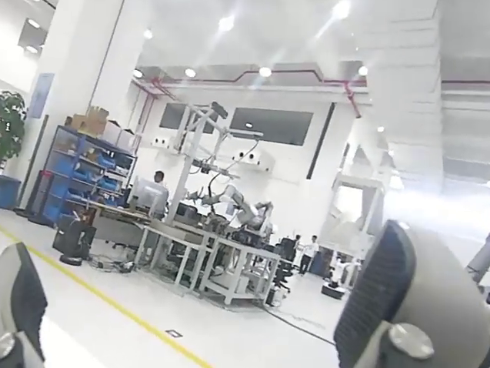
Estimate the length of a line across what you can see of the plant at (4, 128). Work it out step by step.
True span ≈ 117.9 cm
Edge pixels: (0, 169), (9, 91)
Span in pixels = √((9 − 0)² + (169 − 91)²) = 79 px
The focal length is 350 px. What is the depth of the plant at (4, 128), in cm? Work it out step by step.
Distance from the camera = focal length × true span / span in pixels = 350 × 117.9 / 79 = 522.3 cm
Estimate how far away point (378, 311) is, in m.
0.082
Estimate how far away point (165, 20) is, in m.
6.319
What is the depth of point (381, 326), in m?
0.077
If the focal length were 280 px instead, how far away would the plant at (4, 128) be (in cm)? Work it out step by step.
Distance from the camera = focal length × true span / span in pixels = 280 × 117.9 / 79 = 417.9 cm
